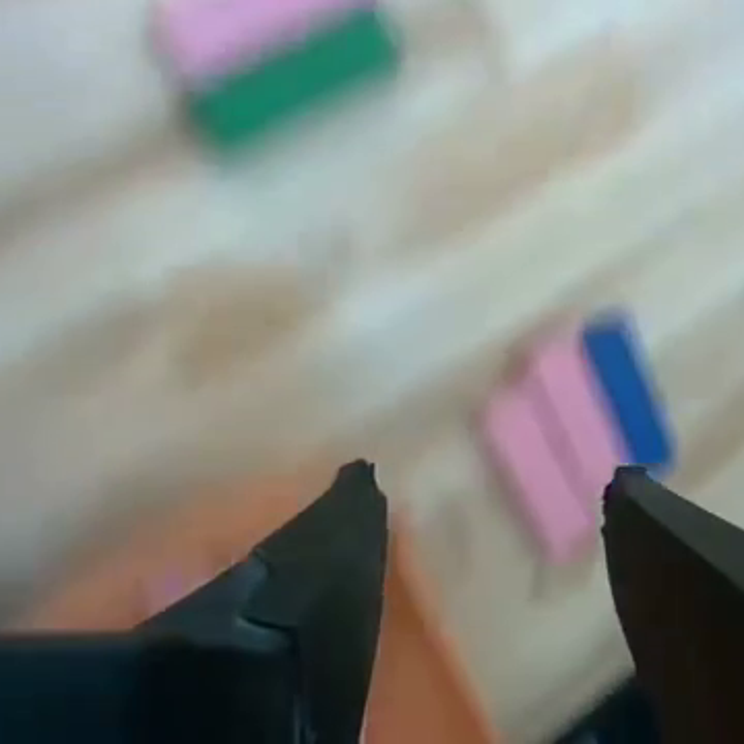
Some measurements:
[request] From the camera's view, which side of the pink block at x=561, y=513 faces away from the green block at x=344, y=54, right or left, so a sideways reach there won't hit the green block at x=344, y=54?
(A) left
(B) right
[reply] B
[request] A tight bounding box around the pink block at x=561, y=513 must grow to also include the green block at x=344, y=54. Which side edge has to be pushed outward, the right or left one?
(A) left
(B) right
[reply] A
